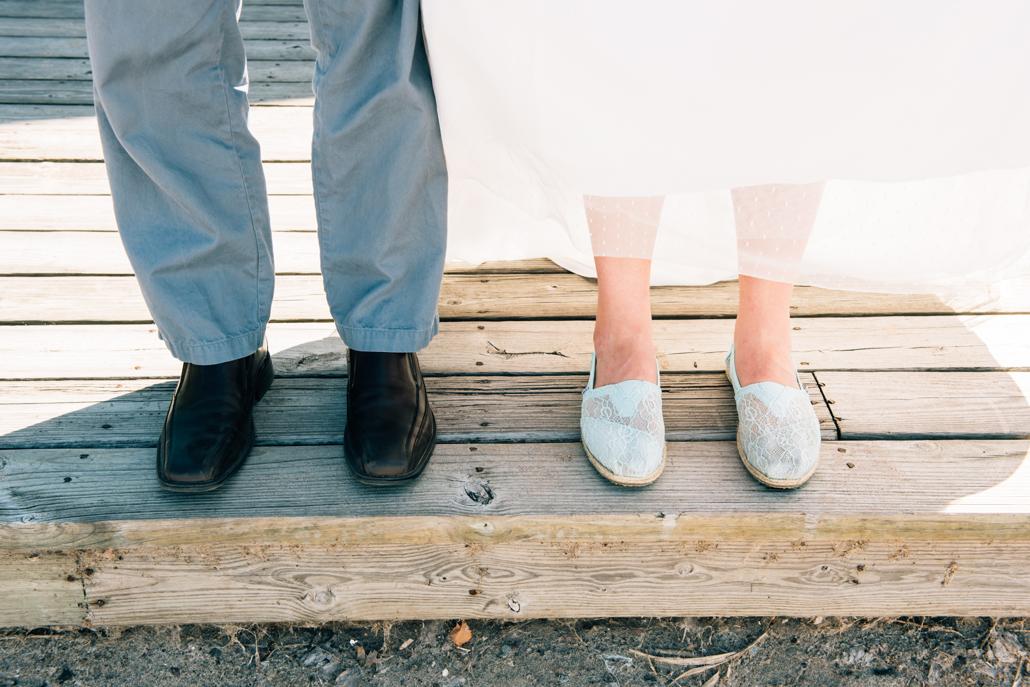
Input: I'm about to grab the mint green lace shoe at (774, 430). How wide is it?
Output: 0.093 metres
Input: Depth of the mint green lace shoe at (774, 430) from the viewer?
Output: 0.947 metres
